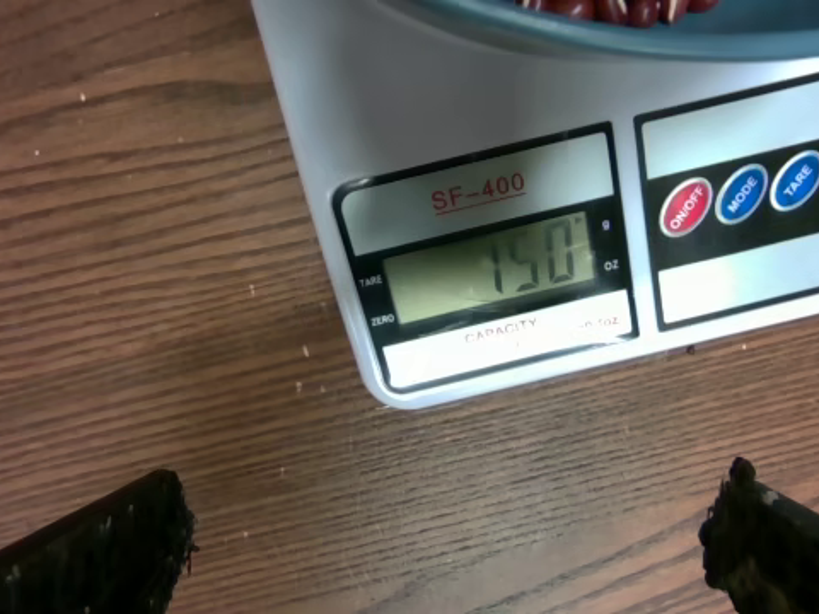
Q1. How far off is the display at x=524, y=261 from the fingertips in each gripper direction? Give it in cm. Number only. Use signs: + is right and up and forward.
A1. (1.7, 2.2, 6.0)

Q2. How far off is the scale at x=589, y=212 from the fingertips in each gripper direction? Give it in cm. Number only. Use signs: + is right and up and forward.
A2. (3.2, 3.4, 6.3)

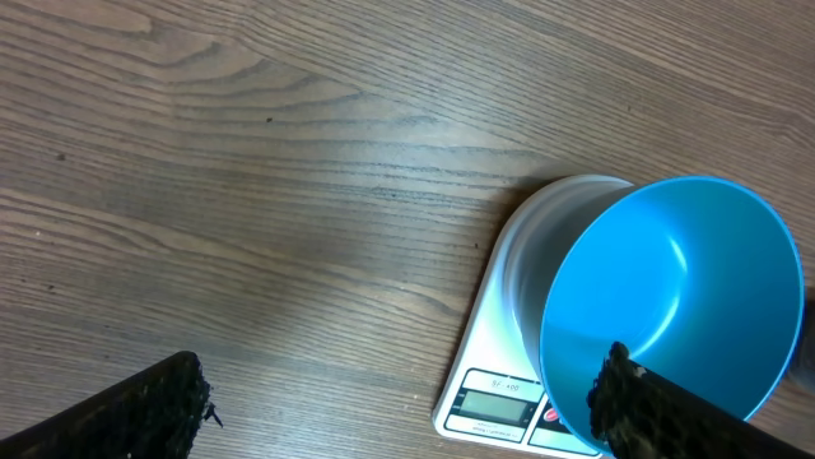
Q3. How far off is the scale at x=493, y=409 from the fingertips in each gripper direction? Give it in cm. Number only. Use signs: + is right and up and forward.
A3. (6.5, -18.6, 14.9)

